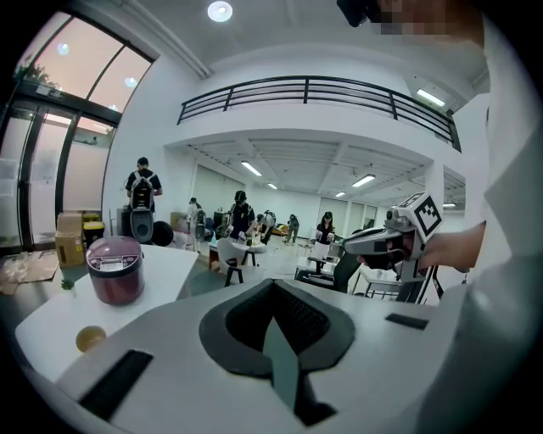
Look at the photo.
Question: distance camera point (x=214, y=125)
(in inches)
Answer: 73.7 inches

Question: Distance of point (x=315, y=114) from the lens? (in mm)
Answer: 1466 millimeters

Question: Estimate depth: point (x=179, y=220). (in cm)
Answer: 311.9 centimeters

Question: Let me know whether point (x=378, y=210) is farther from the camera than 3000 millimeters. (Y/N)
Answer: Y

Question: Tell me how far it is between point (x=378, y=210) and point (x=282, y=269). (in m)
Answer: 4.824 meters

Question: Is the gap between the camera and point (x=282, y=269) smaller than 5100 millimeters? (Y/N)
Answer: Y

